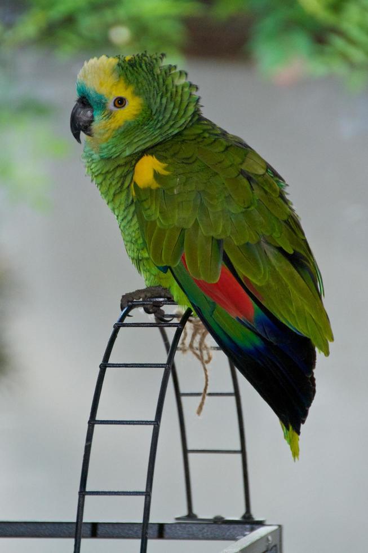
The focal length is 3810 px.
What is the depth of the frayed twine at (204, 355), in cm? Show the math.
Edges: (186, 322), (203, 407)
Physical span ≈ 5.7 cm
Span in the image = √((203 - 186)² + (407 - 322)²) = 87 px
Distance from the camera = focal length × physical span / span in the image = 3810 × 5.7 / 87 = 249.6 cm
